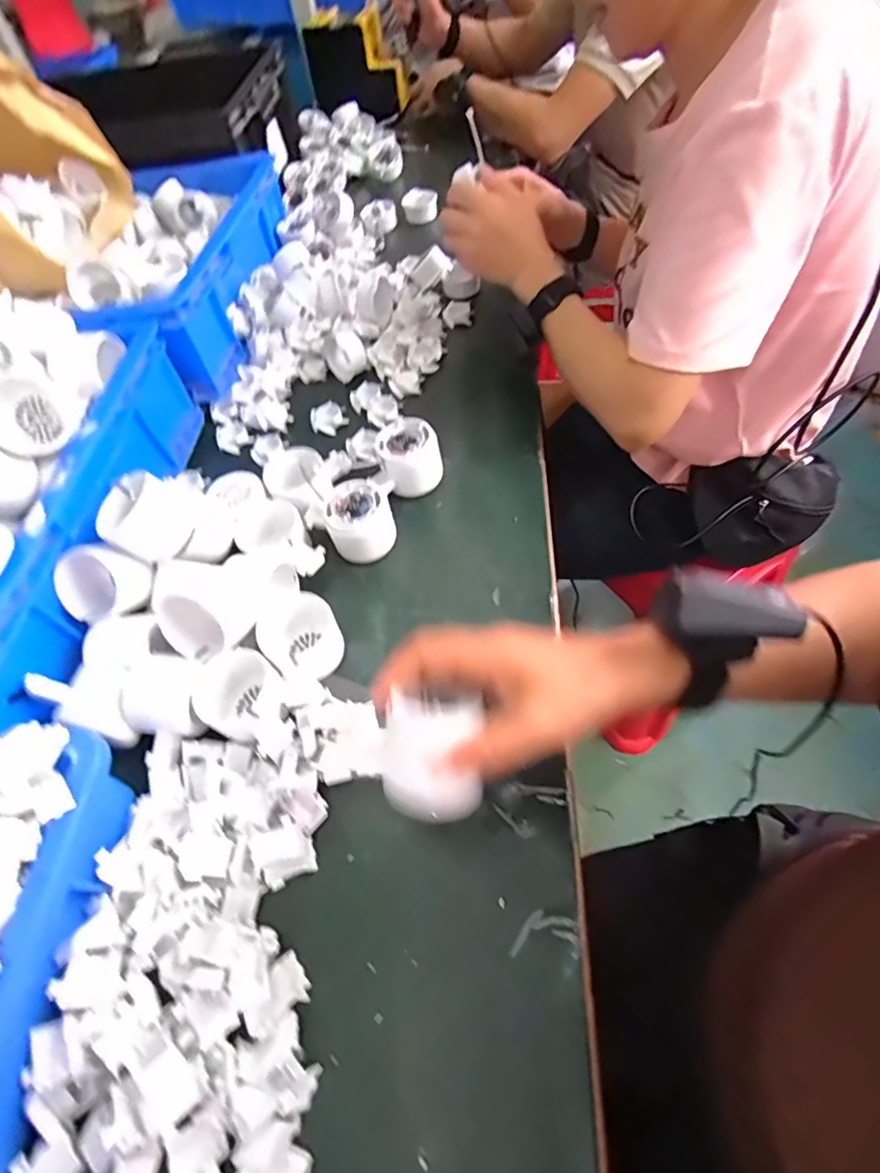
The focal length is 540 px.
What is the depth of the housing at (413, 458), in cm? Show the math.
Edge pixels: (409, 417), (410, 499)
Real span ≈ 8.0 cm
Span in pixels = √((410 - 409)² + (499 - 417)²) = 82 px
Depth = focal length · real span / span in pixels = 540 · 8.0 / 82 = 52.7 cm
